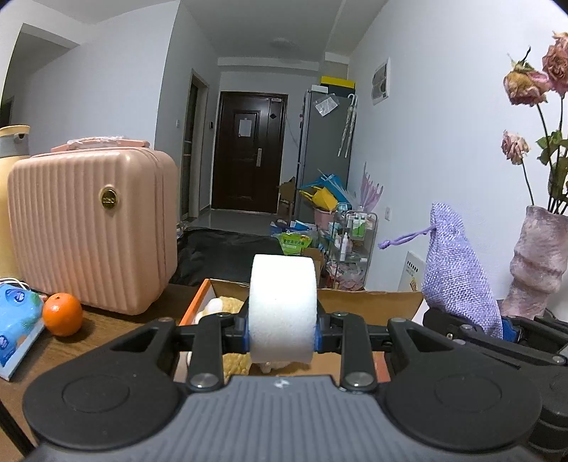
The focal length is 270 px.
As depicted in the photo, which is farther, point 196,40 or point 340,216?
point 196,40

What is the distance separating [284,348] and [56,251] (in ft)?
1.244

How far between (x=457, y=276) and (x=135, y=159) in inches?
13.21

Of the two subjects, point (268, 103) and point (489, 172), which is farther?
point (268, 103)

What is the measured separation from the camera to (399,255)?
1.474m

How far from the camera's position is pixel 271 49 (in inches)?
134.10

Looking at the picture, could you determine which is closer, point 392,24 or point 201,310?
point 201,310

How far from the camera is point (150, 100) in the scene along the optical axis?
2143 millimetres

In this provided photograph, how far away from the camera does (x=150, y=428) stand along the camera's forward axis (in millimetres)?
37

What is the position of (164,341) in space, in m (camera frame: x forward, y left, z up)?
(0.077, 0.040, -0.037)

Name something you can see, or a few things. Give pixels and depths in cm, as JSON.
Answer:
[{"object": "pink case", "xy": [92, 227], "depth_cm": 27.9}, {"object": "white sponge roll", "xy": [282, 306], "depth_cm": 11.0}, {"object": "orange", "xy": [62, 314], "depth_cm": 24.0}, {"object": "desk", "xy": [106, 331], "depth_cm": 28.7}, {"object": "open cardboard box", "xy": [373, 305], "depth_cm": 35.9}]

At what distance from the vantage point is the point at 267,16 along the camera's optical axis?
2342mm

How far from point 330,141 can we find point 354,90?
0.693 metres

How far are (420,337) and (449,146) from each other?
123.5 cm

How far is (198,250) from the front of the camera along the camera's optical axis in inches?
45.61

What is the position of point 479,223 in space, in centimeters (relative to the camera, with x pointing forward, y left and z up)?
(79.9, -73.1, 3.3)

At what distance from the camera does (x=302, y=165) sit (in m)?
2.798

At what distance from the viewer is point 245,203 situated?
15.497ft
